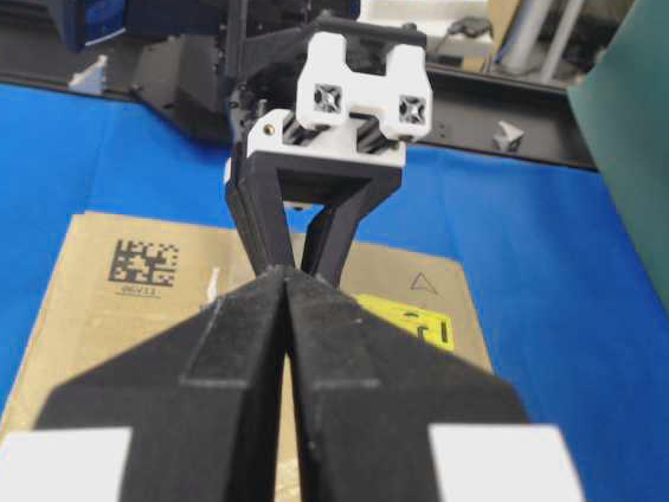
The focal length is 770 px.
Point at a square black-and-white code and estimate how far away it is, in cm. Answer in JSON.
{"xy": [140, 263], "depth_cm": 37.1}
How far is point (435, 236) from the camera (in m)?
0.617
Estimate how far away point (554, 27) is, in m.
2.524
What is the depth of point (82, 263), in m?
0.364
